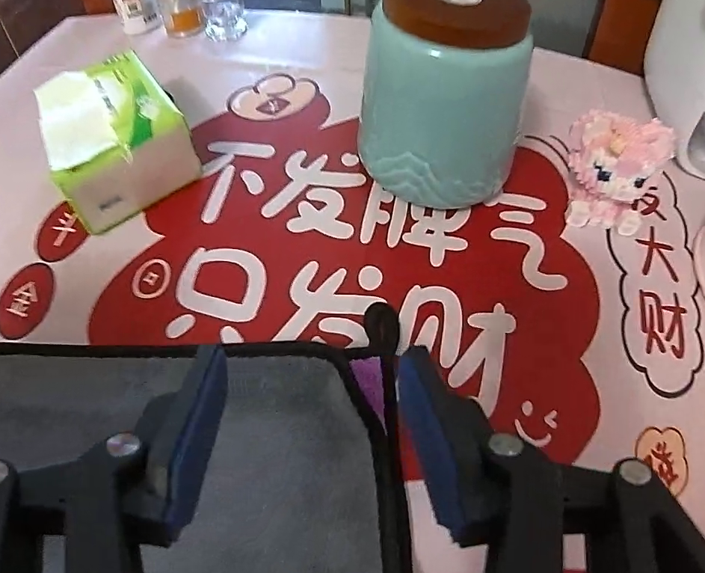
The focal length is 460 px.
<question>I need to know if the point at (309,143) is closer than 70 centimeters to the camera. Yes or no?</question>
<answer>yes</answer>
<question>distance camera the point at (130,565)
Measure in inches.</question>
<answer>The point at (130,565) sits about 2.0 inches away.</answer>
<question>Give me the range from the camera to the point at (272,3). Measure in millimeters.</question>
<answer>Around 495 millimeters.</answer>
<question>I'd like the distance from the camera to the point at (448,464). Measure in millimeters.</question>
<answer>It's roughly 83 millimeters from the lens.</answer>
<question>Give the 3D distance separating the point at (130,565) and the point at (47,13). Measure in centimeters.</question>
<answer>About 101.7 centimeters, straight-line.</answer>
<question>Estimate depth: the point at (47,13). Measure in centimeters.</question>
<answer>64.8 centimeters.</answer>
